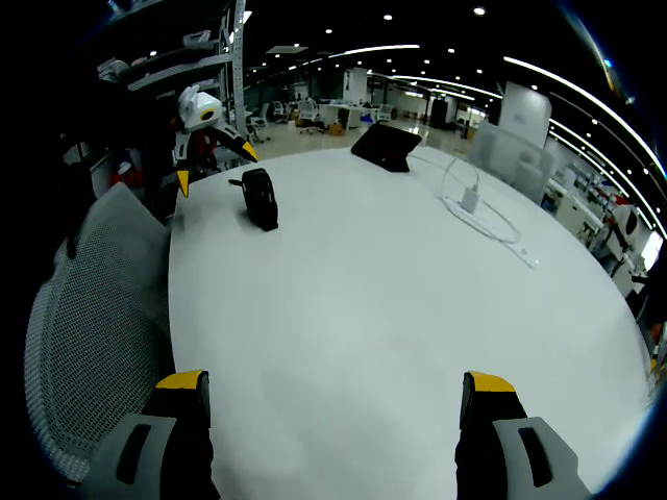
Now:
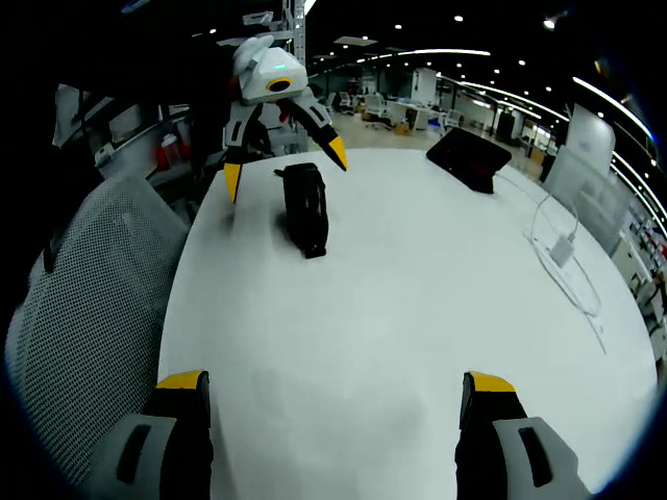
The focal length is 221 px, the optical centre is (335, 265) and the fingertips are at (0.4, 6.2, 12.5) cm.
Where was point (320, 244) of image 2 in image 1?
[274, 221]
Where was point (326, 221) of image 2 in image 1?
[276, 205]
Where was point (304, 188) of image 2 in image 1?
[258, 184]
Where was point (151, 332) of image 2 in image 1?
[150, 328]
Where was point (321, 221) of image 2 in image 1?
[272, 205]
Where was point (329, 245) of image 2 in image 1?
[280, 221]
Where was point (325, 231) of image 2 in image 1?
[276, 211]
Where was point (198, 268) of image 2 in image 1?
[185, 263]
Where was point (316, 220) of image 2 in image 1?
[268, 205]
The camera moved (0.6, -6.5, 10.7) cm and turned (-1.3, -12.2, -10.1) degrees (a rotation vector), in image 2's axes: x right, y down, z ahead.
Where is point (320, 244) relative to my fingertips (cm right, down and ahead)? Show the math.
In image 1: (274, 221)
Lens distortion: too large to triangulate
Depth: about 25.2 cm
Right of the camera = (x - centre x) * depth / focal length = (320 - 335) * 25.2 / 221 = -1.7 cm
Down from the camera = (y - centre y) * depth / focal length = (244 - 265) * 25.2 / 221 = -2.4 cm
From the fingertips = (right, down, depth) - fingertips = (-1.7, -2.4, 25.2) - (0.4, 6.2, 12.5) = (-2.1, -8.6, 12.7) cm
Would closing now pinch that exact spot? no
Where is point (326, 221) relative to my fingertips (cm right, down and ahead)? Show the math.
In image 1: (276, 205)
Lens distortion: too large to triangulate
Depth: about 24.8 cm
Right of the camera = (x - centre x) * depth / focal length = (326 - 335) * 24.8 / 221 = -1.0 cm
Down from the camera = (y - centre y) * depth / focal length = (221 - 265) * 24.8 / 221 = -4.9 cm
From the fingertips = (right, down, depth) - fingertips = (-1.0, -4.9, 24.8) - (0.4, 6.2, 12.5) = (-1.4, -11.1, 12.3) cm
Would closing now pinch that exact spot? no
